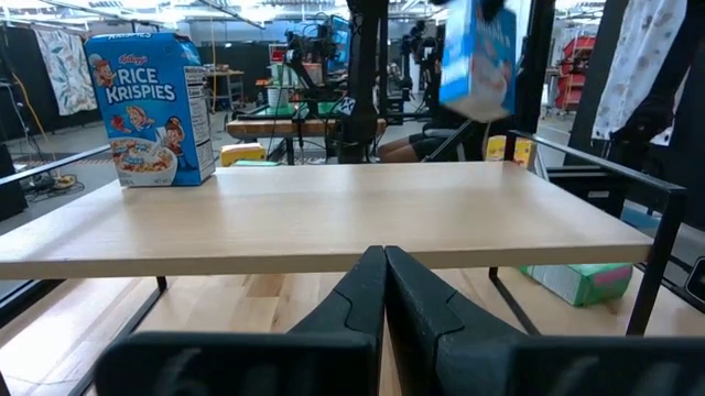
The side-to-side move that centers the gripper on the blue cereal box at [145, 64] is 0.176 metres to the left.
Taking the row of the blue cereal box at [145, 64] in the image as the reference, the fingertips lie below it.
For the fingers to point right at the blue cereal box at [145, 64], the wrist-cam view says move up.
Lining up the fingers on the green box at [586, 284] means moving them 0.228 metres to the right and 0.150 metres down.
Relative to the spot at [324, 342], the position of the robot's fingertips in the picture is higher.
